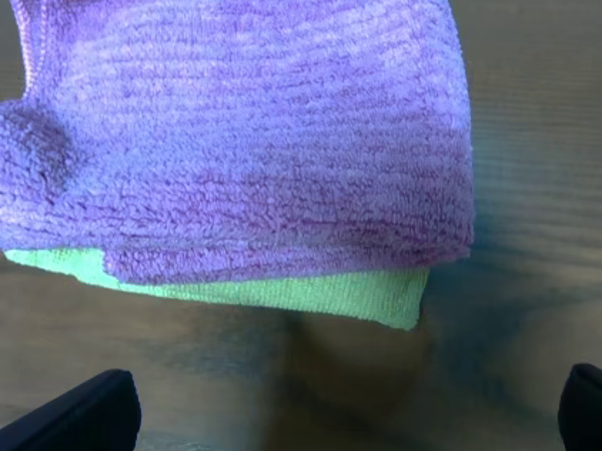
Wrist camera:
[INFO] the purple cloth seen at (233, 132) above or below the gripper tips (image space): above
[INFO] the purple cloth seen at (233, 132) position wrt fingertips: left by 3.5 centimetres, then up by 3.2 centimetres, then forward by 8.2 centimetres
